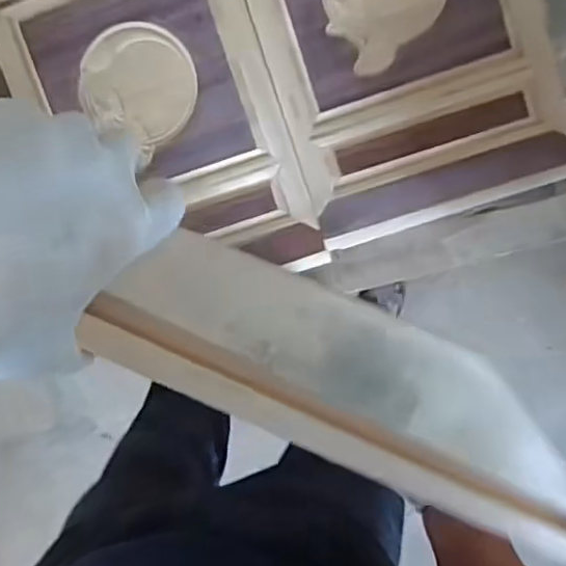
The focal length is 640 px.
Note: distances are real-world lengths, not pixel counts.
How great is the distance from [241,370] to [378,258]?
0.92 metres

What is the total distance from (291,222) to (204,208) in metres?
0.14

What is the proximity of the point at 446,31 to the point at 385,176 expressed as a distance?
240 mm

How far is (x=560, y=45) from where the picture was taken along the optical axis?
1128 millimetres

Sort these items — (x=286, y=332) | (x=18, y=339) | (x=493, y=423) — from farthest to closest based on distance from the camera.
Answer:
(x=493, y=423)
(x=286, y=332)
(x=18, y=339)

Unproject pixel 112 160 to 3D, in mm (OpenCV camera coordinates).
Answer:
(-70, -51, 263)

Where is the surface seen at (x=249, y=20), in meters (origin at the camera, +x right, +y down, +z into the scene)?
(-0.051, -0.408, 0.970)

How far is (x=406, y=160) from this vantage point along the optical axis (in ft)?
3.35

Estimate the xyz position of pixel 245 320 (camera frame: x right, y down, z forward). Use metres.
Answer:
(-0.018, 0.017, 0.308)

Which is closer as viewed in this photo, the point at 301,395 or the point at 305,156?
the point at 301,395

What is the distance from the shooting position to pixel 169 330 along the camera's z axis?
0.31m

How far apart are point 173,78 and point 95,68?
0.13 metres

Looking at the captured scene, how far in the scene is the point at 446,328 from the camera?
4.278 ft

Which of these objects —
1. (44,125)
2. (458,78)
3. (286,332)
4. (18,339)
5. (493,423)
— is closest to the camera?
(18,339)

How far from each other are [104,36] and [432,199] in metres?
0.59

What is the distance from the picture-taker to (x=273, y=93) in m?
1.00

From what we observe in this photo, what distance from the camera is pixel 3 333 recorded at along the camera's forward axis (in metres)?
0.23

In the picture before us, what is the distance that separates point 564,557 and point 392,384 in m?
0.15

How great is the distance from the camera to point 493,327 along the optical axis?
51.38 inches

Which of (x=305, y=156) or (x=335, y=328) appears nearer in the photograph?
(x=335, y=328)

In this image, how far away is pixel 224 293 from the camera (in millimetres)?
310

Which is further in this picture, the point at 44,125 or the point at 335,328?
the point at 335,328

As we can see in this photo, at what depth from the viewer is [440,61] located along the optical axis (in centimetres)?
98.2
